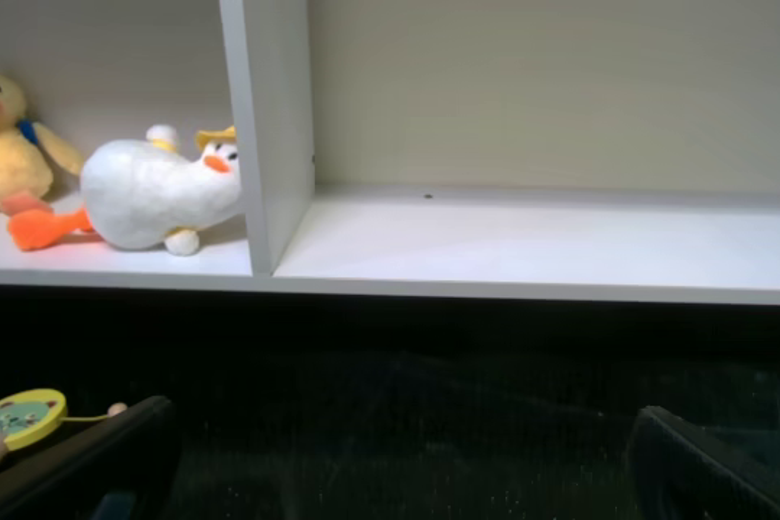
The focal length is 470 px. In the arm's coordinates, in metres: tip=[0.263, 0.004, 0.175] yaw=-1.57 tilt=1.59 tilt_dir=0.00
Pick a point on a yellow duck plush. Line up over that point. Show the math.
Yellow duck plush: pixel (0, 171)
Going straight down, the gripper lands: below the picture
Error right in the picture ≈ -0.325 m
Error up in the picture ≈ 0.280 m
Picture right, in the arm's axes = (cos(yaw), sin(yaw)) = (cos(-1.57), sin(-1.57)) = (0.001, -1.000)
Picture up, in the arm's axes = (-sin(yaw), cos(yaw)) = (1.000, 0.001)
Move = error right * picture right + error up * picture up = -0.325 * (0.001, -1.000) + 0.280 * (1.000, 0.001) = (0.280, 0.325) m
New position = tip + move = (0.263, 0.004) + (0.280, 0.325) = (0.543, 0.329) m
Length of the move = sqrt(0.280^2 + 0.325^2) = 0.429 m
Lined up before moving (within 0.02 m)? 0.429 >= 0.02, so no
